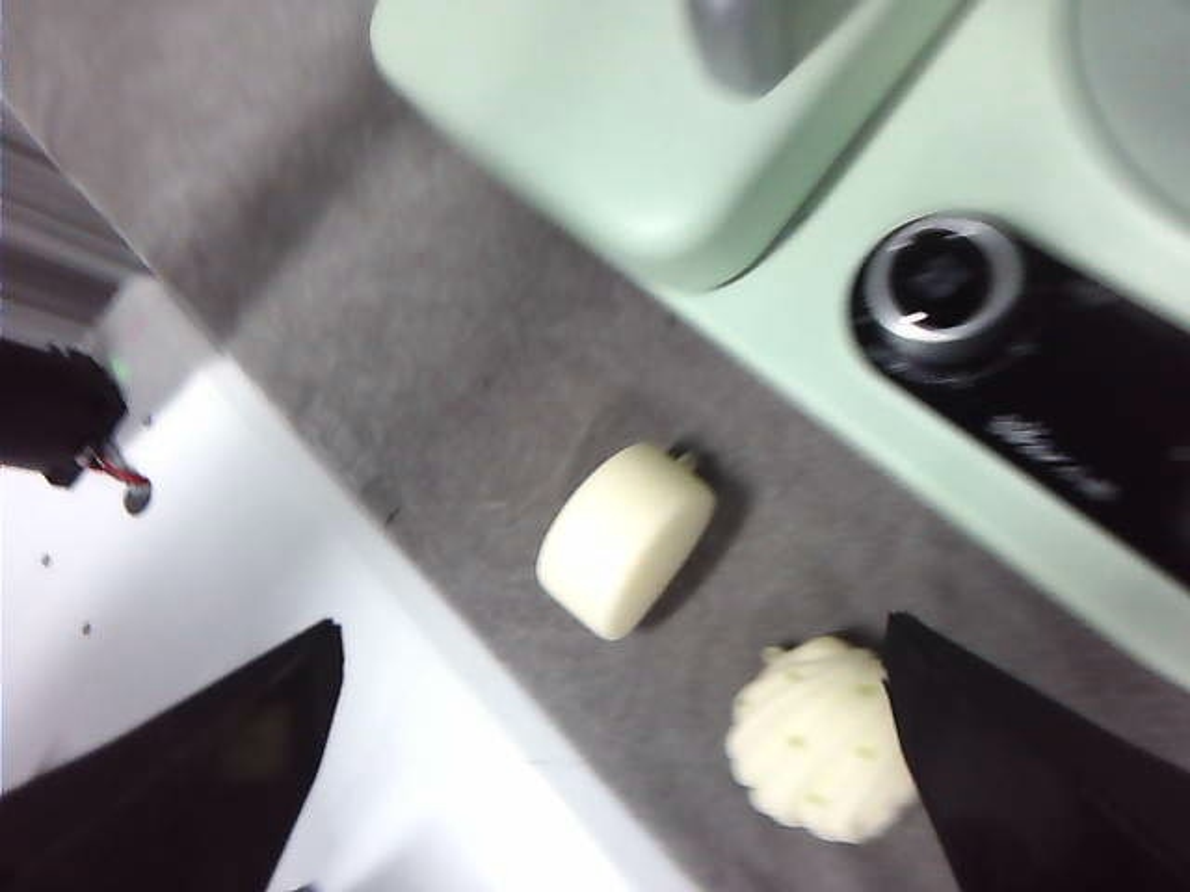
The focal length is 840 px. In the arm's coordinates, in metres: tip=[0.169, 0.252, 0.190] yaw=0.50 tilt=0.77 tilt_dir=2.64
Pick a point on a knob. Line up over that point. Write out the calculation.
Knob: pixel (943, 279)
Spot straight below the gripper: (837, 658)
Gap right in the picture ≈ 0.041 m
Gap up in the picture ≈ 0.090 m
Picture right, in the arm's axes = (cos(yaw), sin(yaw)) = (cos(0.50), sin(0.50)) = (0.878, 0.479)
Picture up, in the arm's axes = (-sin(yaw), cos(yaw)) = (-0.479, 0.878)
Move = gap right × picture right + gap up × picture up = 0.041 × (0.878, 0.479) + 0.090 × (-0.479, 0.878) = (-0.007, 0.099) m
Target = tip + move = (0.169, 0.252) + (-0.007, 0.099) = (0.162, 0.351) m
Length of the move = √((-0.007)² + 0.099²) = 0.099 m
Lined up to begin with (within 0.02 m)? 0.099 ≥ 0.02, so no
